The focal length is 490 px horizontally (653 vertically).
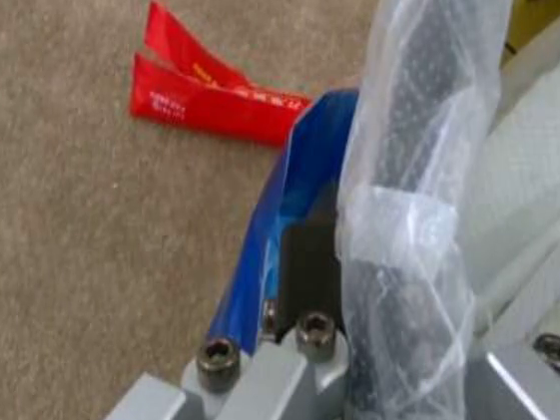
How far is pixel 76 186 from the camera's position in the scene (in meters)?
0.394

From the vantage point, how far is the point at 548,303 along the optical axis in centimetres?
13.9

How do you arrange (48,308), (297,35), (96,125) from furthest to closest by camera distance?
(297,35) > (96,125) > (48,308)

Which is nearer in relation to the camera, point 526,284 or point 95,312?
point 526,284

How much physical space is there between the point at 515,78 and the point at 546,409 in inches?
3.89

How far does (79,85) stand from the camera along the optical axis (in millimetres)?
417

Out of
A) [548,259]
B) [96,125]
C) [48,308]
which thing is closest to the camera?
[548,259]

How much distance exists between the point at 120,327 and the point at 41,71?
176 millimetres

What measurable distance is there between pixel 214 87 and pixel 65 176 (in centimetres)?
12.9

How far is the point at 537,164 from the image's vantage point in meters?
0.150

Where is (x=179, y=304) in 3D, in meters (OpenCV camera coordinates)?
(-0.077, 0.055, 0.382)

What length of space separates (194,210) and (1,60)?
0.601 ft

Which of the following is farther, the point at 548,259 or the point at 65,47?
the point at 65,47

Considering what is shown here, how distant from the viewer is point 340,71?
0.462 metres

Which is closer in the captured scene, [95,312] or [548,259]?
[548,259]

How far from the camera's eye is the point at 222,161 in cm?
41.9

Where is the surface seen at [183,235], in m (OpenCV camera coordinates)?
(-0.077, 0.016, 0.397)

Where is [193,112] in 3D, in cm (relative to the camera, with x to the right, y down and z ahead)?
(-6.9, -5.9, 40.0)

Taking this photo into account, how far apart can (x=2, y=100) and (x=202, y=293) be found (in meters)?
0.199

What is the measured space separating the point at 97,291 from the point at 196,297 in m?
0.073

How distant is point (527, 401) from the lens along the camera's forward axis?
7.6cm

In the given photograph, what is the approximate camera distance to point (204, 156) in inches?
16.44

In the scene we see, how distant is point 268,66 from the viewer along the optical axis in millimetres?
450
